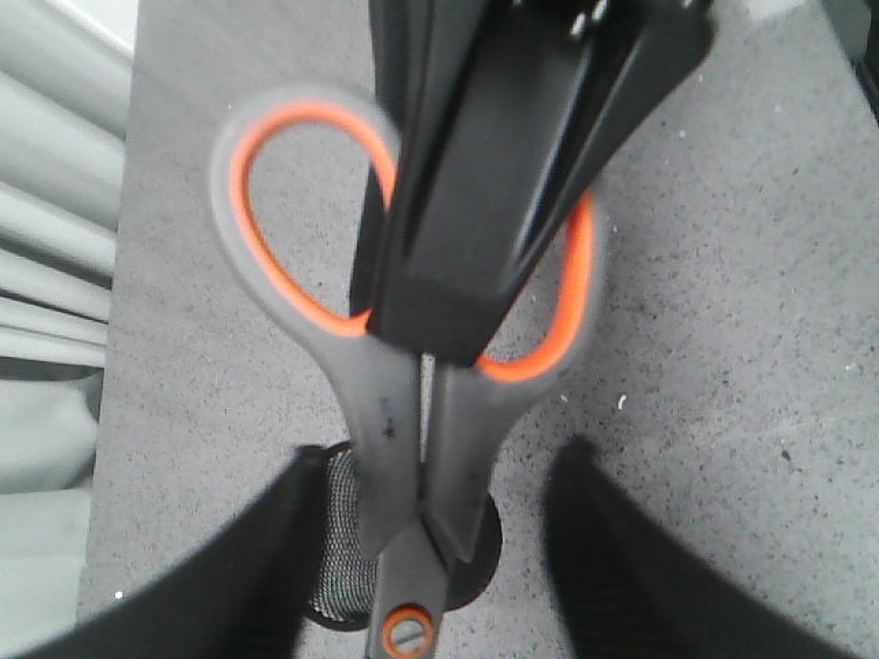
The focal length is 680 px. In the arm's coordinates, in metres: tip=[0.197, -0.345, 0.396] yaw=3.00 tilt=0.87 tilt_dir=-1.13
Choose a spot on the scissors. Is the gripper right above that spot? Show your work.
Scissors: pixel (419, 511)
Going straight down, the gripper lands at: (452, 496)
Error right in the picture ≈ -0.008 m
Error up in the picture ≈ -0.002 m
Picture right, in the arm's axes = (cos(yaw), sin(yaw)) = (cos(3.00), sin(3.00)) = (-0.990, 0.141)
Picture up, in the arm's axes = (-sin(yaw), cos(yaw)) = (-0.141, -0.990)
Move = error right × picture right + error up × picture up = -0.008 × (-0.990, 0.141) + (-0.002) × (-0.141, -0.990) = (0.008, 0.001) m
Goal = tip + move = (0.197, -0.345) + (0.008, 0.001) = (0.205, -0.344) m
Distance to move = √(0.008² + 0.001²) = 0.008 m
Lined up (within 0.02 m)? 0.008 < 0.02, so yes
